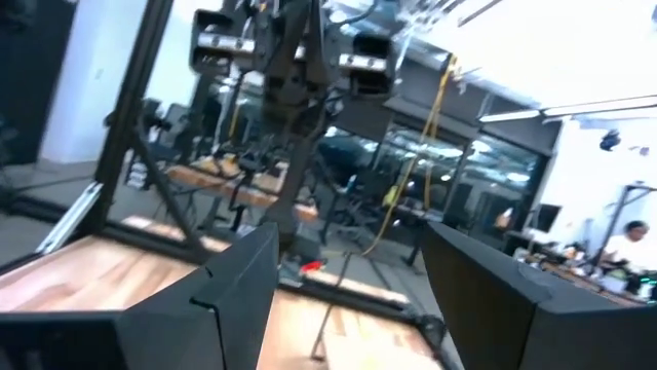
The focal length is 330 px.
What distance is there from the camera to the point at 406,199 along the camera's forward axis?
402.1cm

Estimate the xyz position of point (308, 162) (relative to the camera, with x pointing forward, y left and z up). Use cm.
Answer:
(65.4, 4.1, 4.3)

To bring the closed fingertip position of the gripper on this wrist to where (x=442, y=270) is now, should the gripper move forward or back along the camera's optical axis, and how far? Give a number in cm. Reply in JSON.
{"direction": "back", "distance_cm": 1.9}

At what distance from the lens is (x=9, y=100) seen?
211.2 centimetres

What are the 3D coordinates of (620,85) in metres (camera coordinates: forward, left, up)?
(3.648, -3.258, 1.102)

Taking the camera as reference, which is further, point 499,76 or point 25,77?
point 499,76

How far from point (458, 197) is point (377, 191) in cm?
110.8

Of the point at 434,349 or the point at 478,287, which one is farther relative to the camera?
the point at 434,349

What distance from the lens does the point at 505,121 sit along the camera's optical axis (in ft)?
13.818

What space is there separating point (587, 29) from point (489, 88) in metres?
1.118

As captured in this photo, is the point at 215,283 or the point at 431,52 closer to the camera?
the point at 215,283

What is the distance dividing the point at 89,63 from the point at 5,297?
3356mm

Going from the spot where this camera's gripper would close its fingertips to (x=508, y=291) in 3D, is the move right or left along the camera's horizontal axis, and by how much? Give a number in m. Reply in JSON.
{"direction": "right", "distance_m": 0.025}

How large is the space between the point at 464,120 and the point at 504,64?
769mm

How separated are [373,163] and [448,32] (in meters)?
1.680

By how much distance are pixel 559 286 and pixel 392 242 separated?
4.083m

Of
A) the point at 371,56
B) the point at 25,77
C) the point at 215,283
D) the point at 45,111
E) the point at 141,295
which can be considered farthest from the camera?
the point at 45,111

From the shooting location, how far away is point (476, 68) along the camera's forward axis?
13.337 feet

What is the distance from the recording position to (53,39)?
2220mm

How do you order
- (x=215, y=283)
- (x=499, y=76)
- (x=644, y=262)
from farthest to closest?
(x=499, y=76) > (x=644, y=262) > (x=215, y=283)

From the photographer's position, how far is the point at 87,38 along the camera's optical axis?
289.0 cm

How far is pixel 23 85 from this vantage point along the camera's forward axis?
2.153 meters

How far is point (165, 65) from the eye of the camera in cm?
329.1

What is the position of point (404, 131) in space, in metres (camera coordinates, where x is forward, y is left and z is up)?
(3.954, -0.909, 0.641)

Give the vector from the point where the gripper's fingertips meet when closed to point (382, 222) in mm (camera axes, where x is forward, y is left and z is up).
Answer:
(3846, -628, -435)

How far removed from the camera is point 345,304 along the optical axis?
0.683 m

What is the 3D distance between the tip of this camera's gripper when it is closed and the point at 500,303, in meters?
0.049
